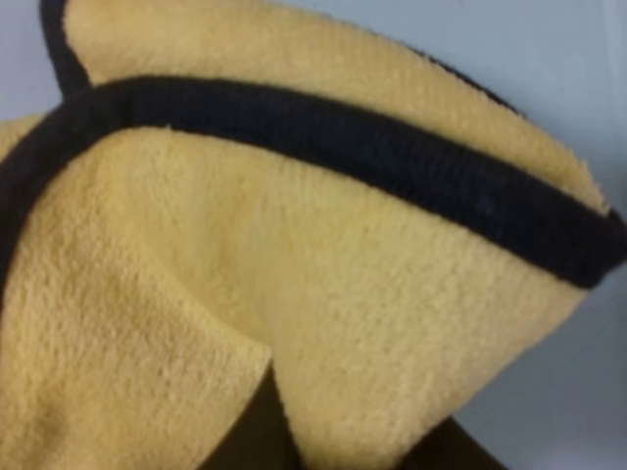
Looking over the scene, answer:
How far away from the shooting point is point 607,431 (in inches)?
7.71

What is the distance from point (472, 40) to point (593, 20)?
0.037m

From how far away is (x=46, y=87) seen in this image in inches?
6.33

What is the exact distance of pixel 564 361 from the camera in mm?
191

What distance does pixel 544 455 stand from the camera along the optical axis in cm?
19.4

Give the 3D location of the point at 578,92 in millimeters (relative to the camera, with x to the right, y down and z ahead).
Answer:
(78, -43, 179)

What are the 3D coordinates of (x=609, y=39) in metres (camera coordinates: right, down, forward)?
(0.086, -0.057, 0.176)

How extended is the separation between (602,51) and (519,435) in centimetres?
12.0

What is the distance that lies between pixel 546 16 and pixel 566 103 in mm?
26

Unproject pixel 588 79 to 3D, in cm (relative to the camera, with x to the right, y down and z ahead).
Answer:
(8.1, -4.6, 17.9)

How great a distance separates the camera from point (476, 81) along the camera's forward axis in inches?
6.90

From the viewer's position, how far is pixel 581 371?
0.192 m

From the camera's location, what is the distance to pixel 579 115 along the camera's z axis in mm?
181

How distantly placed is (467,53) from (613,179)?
6.0 cm

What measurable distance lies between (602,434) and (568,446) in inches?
0.47

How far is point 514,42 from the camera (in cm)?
17.5

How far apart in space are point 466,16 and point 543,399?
0.395ft

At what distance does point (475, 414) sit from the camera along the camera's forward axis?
0.189m
